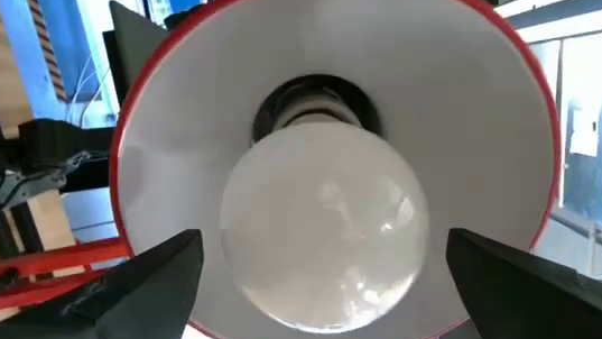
Okay, how far behind point (129, 275) does point (580, 174) sit? 181.1 cm, approximately.
what's the gap in depth from point (219, 101) to point (585, 130) 162.2 cm behind.
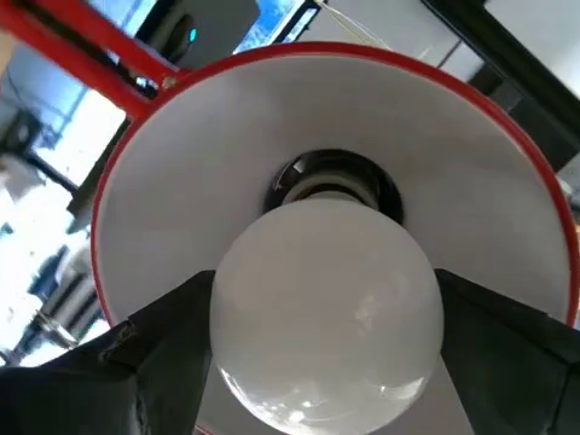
Okay, how far behind point (160, 377) does point (274, 235) sit? 2.5 cm, approximately.
what's the gap in depth from point (493, 359) to point (529, 97) 45.7 cm behind.
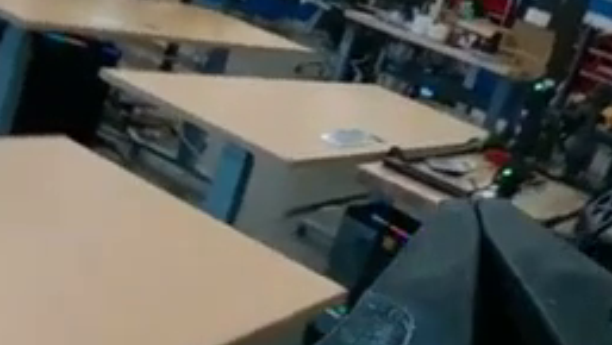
Okay, how far behind point (32, 67) does point (425, 65) sit? 178.2 cm, approximately.
